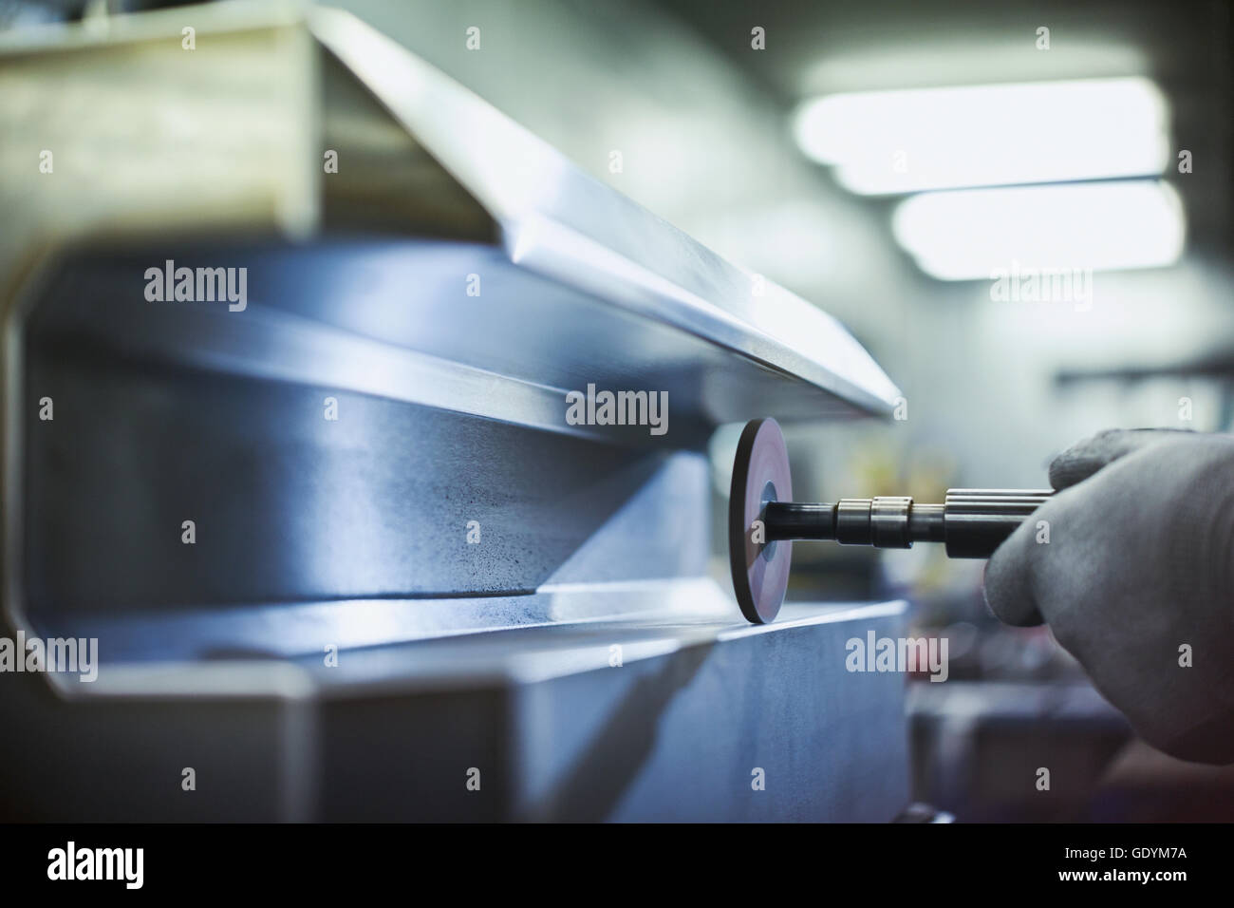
Q: What's the z-distance of pixel (71, 60) from the camera (centimeters)?
A: Roughly 28.3 cm.
Q: What's the z-distance of the metal spindle shaft at pixel (911, 519) from the camera (centimeters)?
A: Roughly 36.6 cm.
Q: What's the z-distance of the grinding wheel at pixel (748, 508) from the camera (centimeters)?
A: Roughly 37.0 cm.
Q: What's the z-distance of pixel (1003, 526) from the camera (centimeters)?
A: Roughly 35.8 cm.
Q: What's the z-distance of pixel (171, 283) from the camera (centimeters)?
A: Roughly 28.7 cm.
Q: What's the z-distance of pixel (578, 470) from the camera (centimeters)?
A: Roughly 40.4 cm.
Q: So how far is the metal spindle shaft at pixel (911, 519) from the grinding wheel at pixel (748, 508) (centimeters)?
A: Roughly 3.9 cm.
Q: How far is pixel (171, 283) located from pixel (71, 60) (centimeters)?
A: Roughly 4.5 cm.
